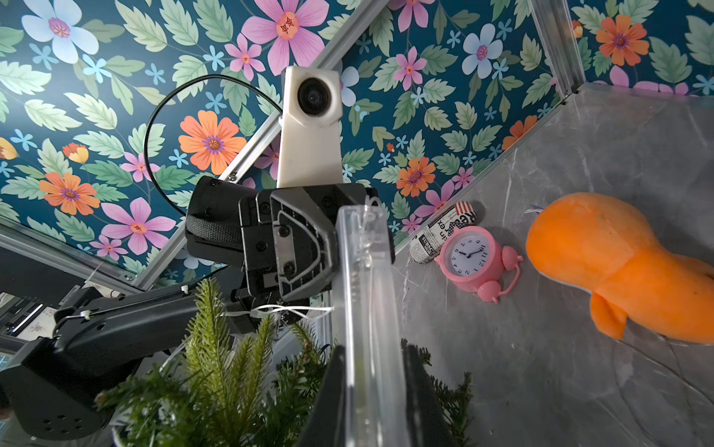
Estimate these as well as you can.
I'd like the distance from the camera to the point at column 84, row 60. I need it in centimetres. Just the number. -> 39.6
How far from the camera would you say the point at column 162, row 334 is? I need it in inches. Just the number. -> 10.0
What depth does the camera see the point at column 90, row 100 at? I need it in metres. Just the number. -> 0.422
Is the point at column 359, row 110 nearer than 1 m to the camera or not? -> yep
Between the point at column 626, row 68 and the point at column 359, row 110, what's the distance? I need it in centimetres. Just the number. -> 46.7
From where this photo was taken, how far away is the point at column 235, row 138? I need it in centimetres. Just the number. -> 49.7
